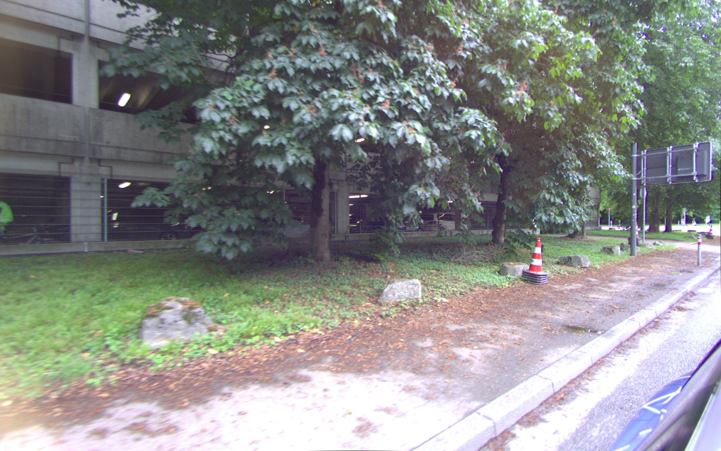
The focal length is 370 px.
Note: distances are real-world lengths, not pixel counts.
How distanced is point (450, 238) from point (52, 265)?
13588 mm

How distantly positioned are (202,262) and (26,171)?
4.93 metres

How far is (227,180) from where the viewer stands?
5.96 m

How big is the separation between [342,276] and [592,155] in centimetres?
830

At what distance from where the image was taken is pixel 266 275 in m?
6.60

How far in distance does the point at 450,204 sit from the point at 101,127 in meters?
8.60

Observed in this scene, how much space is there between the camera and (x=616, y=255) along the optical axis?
12765 mm

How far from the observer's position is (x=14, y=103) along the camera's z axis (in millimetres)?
8230

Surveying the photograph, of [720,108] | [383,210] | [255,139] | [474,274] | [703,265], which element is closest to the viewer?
[255,139]

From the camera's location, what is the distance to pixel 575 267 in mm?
10060

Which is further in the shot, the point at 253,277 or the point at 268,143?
the point at 253,277

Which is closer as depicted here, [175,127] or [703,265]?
[175,127]

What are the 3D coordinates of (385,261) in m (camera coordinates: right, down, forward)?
(0.69, 0.91, 8.67)

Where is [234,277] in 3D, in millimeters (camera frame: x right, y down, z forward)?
(-2031, 907, 6225)

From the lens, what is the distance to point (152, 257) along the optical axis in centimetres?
792

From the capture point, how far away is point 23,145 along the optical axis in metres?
8.24

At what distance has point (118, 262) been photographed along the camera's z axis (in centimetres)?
713

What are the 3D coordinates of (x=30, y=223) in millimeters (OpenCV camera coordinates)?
(-7329, 45, 8408)

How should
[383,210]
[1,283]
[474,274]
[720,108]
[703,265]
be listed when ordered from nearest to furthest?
[1,283] < [383,210] < [474,274] < [703,265] < [720,108]

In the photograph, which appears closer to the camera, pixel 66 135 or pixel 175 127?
pixel 175 127

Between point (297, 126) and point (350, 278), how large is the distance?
3.34 m

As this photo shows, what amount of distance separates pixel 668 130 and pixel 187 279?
77.5 ft

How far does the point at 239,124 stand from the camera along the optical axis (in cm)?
443
